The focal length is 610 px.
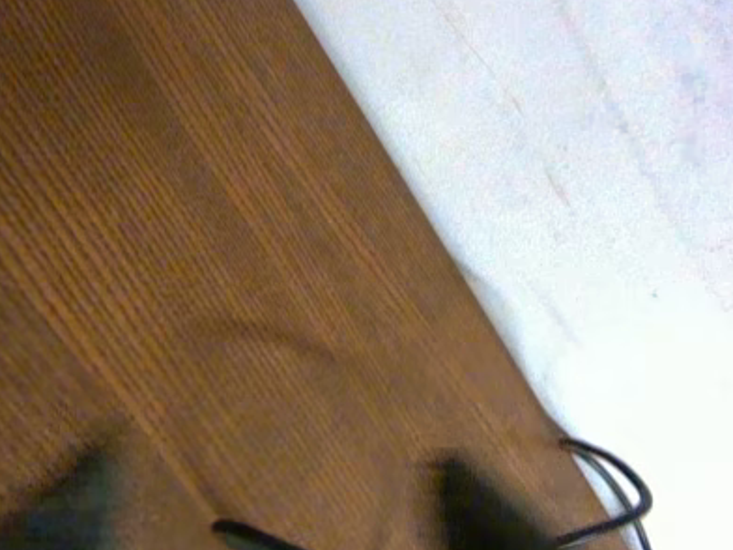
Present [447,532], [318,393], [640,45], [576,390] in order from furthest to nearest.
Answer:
1. [576,390]
2. [318,393]
3. [640,45]
4. [447,532]

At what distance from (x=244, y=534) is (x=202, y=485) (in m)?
0.02

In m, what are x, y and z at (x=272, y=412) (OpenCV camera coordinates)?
(-0.030, 0.043, 0.187)

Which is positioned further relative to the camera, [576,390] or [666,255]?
[576,390]

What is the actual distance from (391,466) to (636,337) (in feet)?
0.34

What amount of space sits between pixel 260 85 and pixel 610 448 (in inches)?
8.46

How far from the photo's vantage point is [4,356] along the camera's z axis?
13.6 cm

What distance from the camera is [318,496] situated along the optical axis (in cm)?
19.4

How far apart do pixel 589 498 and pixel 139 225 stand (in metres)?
0.25

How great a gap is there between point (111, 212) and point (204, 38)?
7.0 cm

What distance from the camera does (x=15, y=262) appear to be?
142 mm

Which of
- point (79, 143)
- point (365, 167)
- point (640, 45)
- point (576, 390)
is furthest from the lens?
point (576, 390)

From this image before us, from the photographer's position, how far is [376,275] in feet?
0.75

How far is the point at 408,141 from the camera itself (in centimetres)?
23.6

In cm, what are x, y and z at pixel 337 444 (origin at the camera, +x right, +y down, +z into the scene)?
(-1.0, 5.6, 20.2)

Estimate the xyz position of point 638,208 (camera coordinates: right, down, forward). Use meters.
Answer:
(0.087, -0.022, 0.209)

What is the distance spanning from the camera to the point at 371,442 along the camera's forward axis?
21.3 cm

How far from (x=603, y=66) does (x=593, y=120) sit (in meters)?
0.02

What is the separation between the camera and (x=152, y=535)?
0.506 feet

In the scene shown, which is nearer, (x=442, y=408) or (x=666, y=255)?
(x=666, y=255)

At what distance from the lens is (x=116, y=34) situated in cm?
17.1

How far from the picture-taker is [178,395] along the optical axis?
166 mm

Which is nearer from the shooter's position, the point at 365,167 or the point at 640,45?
the point at 640,45
